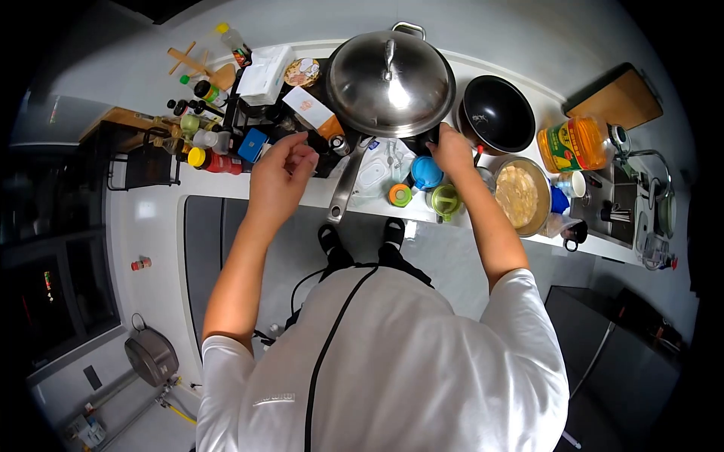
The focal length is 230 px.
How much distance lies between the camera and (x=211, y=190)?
1030 mm

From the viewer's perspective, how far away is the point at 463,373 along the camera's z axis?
7.48 inches

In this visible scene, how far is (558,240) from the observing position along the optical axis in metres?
0.597

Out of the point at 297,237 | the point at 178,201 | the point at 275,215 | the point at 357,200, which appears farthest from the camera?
the point at 297,237

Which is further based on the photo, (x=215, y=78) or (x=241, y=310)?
(x=215, y=78)

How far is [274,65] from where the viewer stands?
0.519 metres

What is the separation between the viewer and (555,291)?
1291 millimetres

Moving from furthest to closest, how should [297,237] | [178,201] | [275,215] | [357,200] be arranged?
[297,237]
[178,201]
[357,200]
[275,215]

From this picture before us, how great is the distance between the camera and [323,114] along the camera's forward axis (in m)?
0.482

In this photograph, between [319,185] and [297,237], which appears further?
[297,237]

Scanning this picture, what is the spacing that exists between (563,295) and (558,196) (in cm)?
150.1

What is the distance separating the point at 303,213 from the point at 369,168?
1.009 metres

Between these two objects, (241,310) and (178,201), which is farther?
(178,201)

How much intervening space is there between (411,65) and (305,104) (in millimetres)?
262

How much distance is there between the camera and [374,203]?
0.654 metres

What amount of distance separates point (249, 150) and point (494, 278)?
0.651 metres

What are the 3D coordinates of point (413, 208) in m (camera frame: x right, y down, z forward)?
(0.179, -0.083, 0.659)

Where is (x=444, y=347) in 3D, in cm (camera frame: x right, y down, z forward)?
(10.6, 12.8, 23.1)

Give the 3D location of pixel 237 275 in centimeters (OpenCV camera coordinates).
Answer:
(-17.4, 6.0, 31.8)

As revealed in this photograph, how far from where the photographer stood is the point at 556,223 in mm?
507

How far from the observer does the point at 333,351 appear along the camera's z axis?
0.253 metres

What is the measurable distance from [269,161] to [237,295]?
8.06 inches

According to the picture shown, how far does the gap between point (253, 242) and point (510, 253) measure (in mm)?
427
